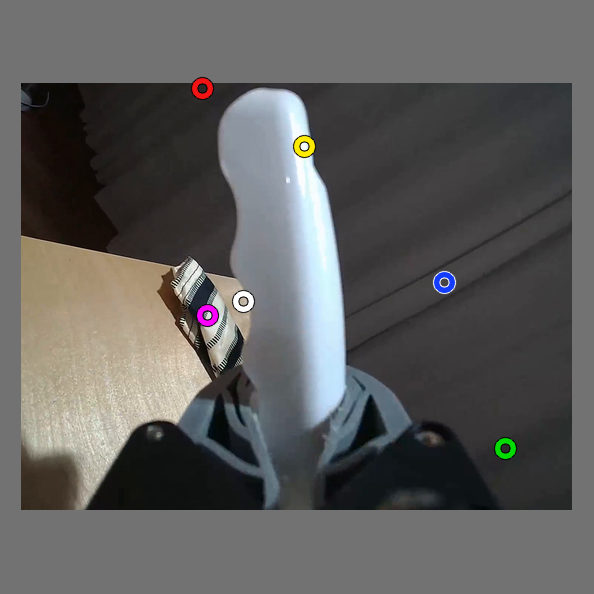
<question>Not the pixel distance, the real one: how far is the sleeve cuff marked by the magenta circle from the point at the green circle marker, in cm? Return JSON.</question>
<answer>{"estimate_cm": 96.3}</answer>
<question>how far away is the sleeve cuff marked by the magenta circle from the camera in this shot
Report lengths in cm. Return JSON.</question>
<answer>{"estimate_cm": 29.5}</answer>
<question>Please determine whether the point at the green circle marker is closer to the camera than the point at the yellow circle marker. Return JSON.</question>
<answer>{"estimate": false}</answer>
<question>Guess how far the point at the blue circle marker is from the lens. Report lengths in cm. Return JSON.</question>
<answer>{"estimate_cm": 97.0}</answer>
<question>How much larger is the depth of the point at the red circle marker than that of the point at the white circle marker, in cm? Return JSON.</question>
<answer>{"estimate_cm": 86.4}</answer>
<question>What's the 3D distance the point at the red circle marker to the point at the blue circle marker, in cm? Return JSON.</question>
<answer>{"estimate_cm": 112.0}</answer>
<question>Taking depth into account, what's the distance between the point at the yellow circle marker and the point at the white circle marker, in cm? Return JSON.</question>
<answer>{"estimate_cm": 34.0}</answer>
